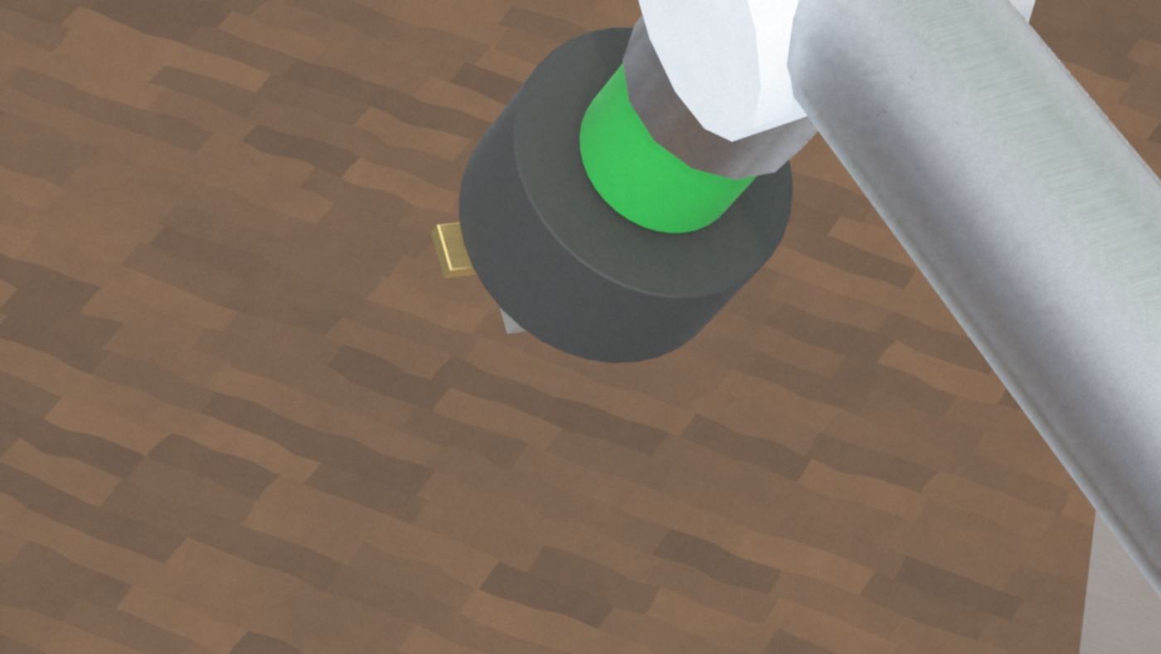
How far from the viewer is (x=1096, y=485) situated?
823 mm

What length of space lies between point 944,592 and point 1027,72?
1.376 metres

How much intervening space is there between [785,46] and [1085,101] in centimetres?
8.6

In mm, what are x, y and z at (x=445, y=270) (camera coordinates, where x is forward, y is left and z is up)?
(1097, 38, 16)

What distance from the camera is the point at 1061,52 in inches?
102.39

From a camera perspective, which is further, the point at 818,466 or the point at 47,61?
the point at 47,61

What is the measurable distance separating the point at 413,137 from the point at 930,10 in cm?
164.1

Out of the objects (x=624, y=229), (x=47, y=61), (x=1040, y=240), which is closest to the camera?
(x=1040, y=240)

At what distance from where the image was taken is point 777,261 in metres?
2.456

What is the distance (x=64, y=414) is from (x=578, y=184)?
1.336m

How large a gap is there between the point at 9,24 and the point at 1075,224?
6.093 feet

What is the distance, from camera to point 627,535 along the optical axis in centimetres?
228.6

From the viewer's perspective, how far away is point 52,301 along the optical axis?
2.435 metres

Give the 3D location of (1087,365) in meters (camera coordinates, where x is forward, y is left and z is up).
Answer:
(0.828, -0.107, -0.008)

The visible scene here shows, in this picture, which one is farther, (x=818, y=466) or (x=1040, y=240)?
(x=818, y=466)

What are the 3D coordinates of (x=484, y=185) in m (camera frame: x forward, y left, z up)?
(1.084, 0.026, 0.039)

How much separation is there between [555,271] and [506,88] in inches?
59.82

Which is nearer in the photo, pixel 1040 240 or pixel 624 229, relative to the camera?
pixel 1040 240

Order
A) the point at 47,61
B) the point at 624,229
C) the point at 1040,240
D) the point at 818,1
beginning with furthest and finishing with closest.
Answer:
1. the point at 47,61
2. the point at 624,229
3. the point at 818,1
4. the point at 1040,240

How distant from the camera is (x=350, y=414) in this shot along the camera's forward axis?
2361mm

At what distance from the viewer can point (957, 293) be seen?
875 millimetres

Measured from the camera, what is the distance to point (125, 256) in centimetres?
246.4

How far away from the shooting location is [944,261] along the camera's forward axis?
34.63 inches
